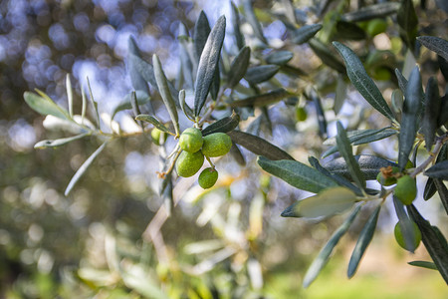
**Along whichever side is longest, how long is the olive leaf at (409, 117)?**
~0.063 m

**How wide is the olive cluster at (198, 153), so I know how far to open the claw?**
~0.030 m

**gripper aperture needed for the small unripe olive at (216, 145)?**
~0.015 m

